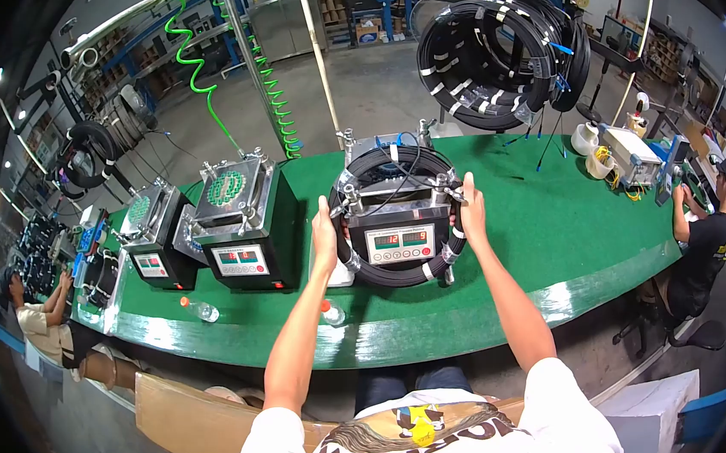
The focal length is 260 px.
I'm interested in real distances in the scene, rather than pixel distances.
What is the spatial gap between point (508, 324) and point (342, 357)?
0.400 meters

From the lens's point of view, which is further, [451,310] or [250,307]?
[250,307]

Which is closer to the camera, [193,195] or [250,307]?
[250,307]

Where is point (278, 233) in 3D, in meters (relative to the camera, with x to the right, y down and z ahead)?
(-0.245, 0.022, 0.738)

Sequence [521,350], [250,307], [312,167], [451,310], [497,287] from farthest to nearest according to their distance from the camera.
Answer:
[312,167], [250,307], [451,310], [497,287], [521,350]

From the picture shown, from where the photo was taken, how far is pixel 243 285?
684 mm

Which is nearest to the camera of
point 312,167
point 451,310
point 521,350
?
point 521,350

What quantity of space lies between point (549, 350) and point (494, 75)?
74.9 centimetres

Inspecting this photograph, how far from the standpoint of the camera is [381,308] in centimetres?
65.5

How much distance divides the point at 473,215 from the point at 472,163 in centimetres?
46.1

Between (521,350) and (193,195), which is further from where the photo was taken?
(193,195)

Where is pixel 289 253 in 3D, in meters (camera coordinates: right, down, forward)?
(-0.215, 0.080, 0.749)

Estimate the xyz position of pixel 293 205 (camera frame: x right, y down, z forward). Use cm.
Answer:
(-22.0, -6.4, 80.8)

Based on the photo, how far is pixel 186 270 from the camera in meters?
0.721

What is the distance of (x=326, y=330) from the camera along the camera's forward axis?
25.11 inches

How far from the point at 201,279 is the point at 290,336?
561 millimetres

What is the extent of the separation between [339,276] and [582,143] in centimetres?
111.4

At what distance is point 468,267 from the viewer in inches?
26.29

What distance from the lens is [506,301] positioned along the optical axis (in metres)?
0.393

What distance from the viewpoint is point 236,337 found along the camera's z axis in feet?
2.173

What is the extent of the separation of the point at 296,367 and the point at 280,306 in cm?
32.4

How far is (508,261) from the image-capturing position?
646 mm

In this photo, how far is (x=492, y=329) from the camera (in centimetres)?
57.0
